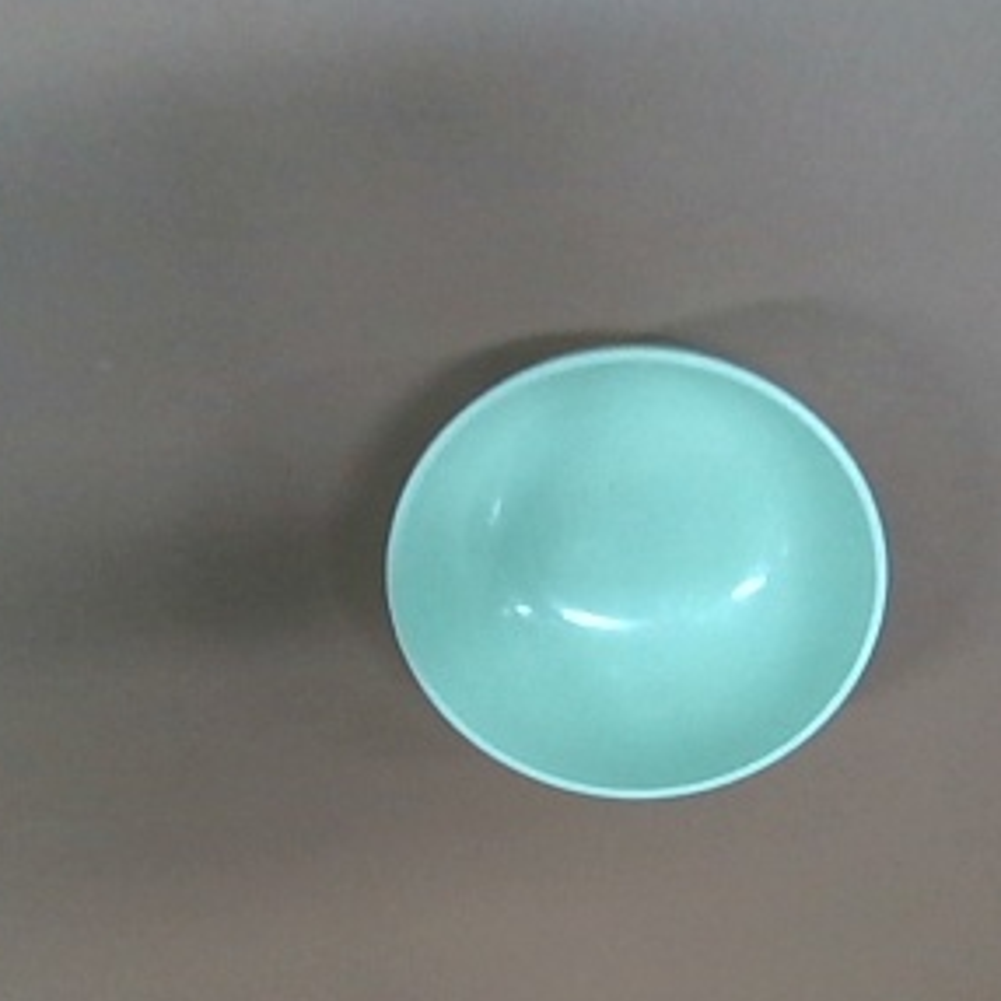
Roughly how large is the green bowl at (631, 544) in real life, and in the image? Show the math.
True span ≈ 14.0 cm
Edge pixels: (390, 572), (887, 572)
Span in pixels = 887 - 390 = 497 px
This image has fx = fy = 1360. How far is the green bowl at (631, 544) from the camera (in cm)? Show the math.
Depth = focal length * true span / span in pixels = 1360 * 14.0 / 497 = 38.3 cm
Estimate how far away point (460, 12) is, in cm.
34.1
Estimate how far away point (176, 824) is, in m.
0.464
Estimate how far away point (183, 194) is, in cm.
36.2
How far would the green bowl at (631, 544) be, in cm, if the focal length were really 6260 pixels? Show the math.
Depth = focal length * true span / span in pixels = 6260 * 14.0 / 497 = 176.3 cm
